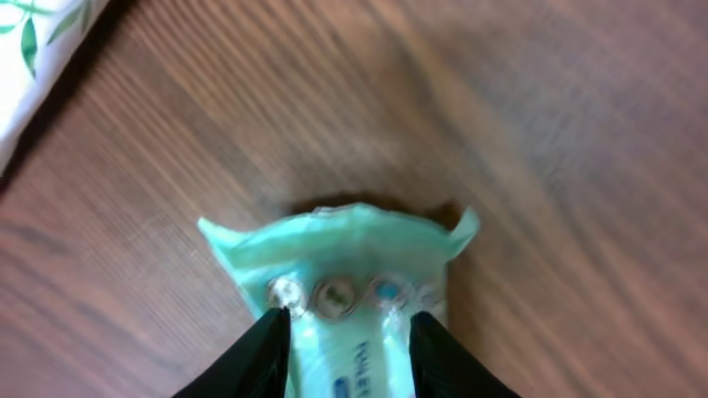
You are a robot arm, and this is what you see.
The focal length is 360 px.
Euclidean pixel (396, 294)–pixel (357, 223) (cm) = 2.5
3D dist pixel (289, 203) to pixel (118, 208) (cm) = 7.4
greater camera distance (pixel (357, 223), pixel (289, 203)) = pixel (289, 203)
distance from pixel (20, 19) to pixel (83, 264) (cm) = 9.9
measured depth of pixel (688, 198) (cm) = 11.0
